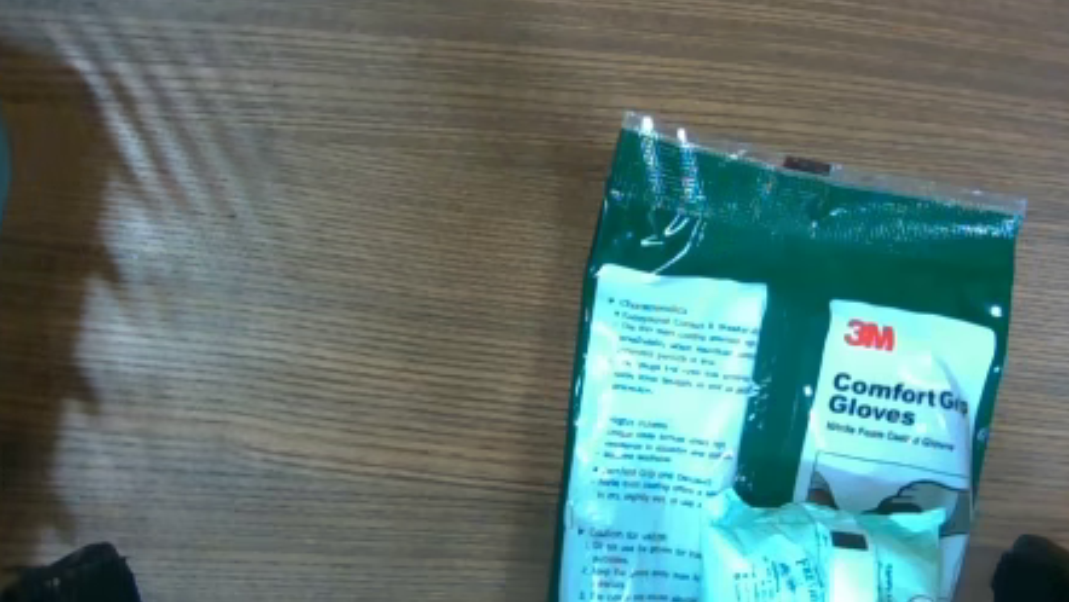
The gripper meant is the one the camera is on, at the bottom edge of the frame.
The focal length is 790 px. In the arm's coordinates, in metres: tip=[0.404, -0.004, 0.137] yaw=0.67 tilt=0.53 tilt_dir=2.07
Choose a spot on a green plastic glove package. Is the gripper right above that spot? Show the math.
Green plastic glove package: pixel (801, 281)
Where the gripper would land: (533, 449)
Gap right in the image: about 0.079 m
Gap up in the image: about 0.051 m
Image right, in the arm's axes = (cos(yaw), sin(yaw)) = (cos(0.67), sin(0.67)) = (0.784, 0.621)
Image up, in the arm's axes = (-sin(yaw), cos(yaw)) = (-0.621, 0.784)
Move = gap right * image right + gap up * image up = 0.079 * (0.784, 0.621) + 0.051 * (-0.621, 0.784) = (0.030, 0.089) m
New position = tip + move = (0.404, -0.004) + (0.030, 0.089) = (0.434, 0.085) m
Distance to move = sqrt(0.030^2 + 0.089^2) = 0.094 m
Lined up (within 0.02 m)? 0.094 >= 0.02, so no
